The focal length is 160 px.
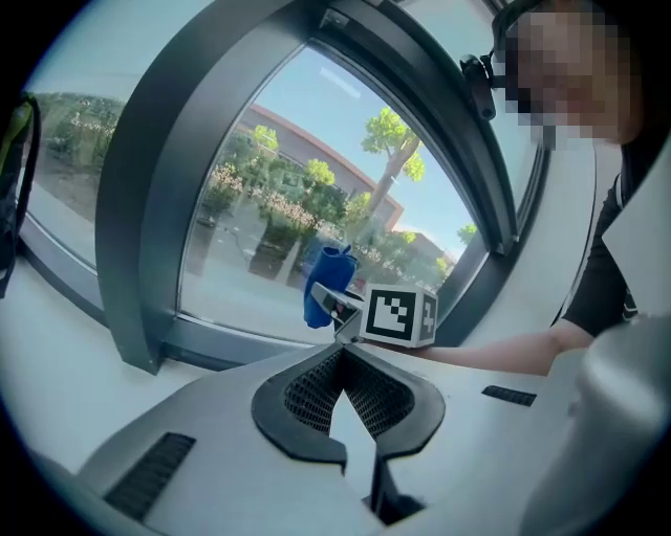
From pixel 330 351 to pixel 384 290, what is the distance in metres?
0.100

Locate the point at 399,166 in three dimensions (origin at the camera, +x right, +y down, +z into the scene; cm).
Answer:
(13.1, -21.7, 29.8)

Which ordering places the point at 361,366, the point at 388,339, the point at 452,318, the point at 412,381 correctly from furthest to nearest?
the point at 452,318, the point at 388,339, the point at 361,366, the point at 412,381

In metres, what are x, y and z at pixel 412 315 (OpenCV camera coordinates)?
(0.074, 0.049, 0.149)

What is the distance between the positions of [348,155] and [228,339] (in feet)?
1.532

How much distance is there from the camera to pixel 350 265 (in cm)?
26.4

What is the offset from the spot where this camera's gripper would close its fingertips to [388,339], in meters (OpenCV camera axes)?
(0.044, 0.023, 0.045)

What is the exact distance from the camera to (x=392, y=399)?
0.061m

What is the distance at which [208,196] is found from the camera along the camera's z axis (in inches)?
8.09

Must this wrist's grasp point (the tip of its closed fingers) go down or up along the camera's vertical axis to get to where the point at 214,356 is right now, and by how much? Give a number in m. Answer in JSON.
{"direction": "down", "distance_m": 0.161}

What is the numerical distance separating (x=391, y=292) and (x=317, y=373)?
11.9cm

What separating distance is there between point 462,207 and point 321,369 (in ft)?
1.863

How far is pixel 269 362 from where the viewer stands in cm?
7.6

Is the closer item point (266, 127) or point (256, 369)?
point (256, 369)

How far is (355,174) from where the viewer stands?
283 mm

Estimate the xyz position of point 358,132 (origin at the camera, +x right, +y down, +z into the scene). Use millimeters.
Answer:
(34, -250, 241)

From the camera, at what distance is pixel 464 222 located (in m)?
0.446

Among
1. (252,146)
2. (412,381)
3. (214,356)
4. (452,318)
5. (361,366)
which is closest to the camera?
(412,381)

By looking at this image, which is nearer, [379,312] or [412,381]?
[412,381]

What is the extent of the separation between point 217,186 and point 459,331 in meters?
0.895

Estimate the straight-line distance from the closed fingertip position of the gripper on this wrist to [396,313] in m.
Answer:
0.070

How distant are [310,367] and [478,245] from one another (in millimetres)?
787

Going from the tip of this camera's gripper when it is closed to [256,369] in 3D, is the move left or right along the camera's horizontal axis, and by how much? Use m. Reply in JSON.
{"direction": "left", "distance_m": 0.051}

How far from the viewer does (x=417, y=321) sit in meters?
0.145

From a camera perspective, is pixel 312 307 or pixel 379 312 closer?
pixel 379 312

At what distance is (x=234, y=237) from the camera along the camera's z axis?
259 millimetres

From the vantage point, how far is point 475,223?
443 millimetres
